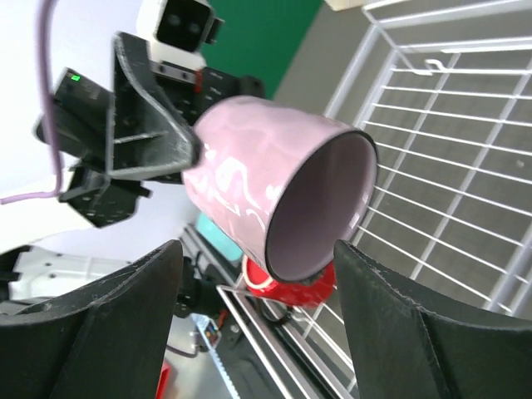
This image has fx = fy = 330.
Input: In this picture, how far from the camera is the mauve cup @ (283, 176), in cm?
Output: 13.8
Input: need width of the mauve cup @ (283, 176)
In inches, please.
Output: 3.9
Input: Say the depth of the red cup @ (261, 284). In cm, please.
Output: 36.7
